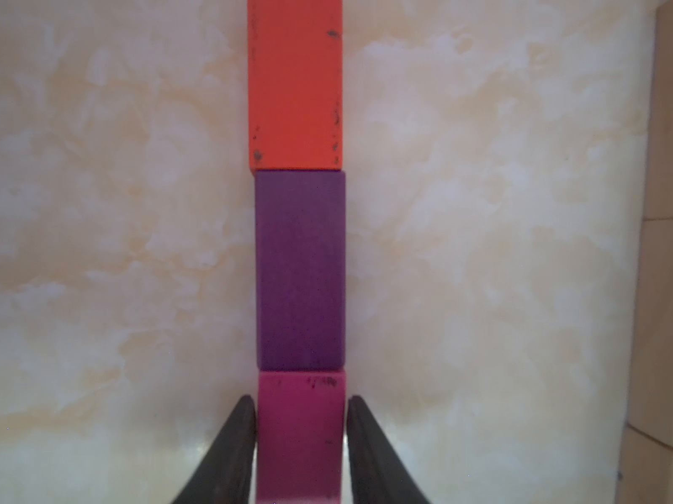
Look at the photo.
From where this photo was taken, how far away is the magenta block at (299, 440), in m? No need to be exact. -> 0.09 metres
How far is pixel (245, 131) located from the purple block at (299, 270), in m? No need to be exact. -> 0.05 metres
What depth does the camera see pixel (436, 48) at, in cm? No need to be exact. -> 11 centimetres
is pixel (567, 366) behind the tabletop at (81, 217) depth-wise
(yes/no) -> yes
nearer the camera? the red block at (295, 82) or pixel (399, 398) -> the red block at (295, 82)
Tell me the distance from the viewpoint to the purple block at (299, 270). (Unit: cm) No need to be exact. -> 9 centimetres
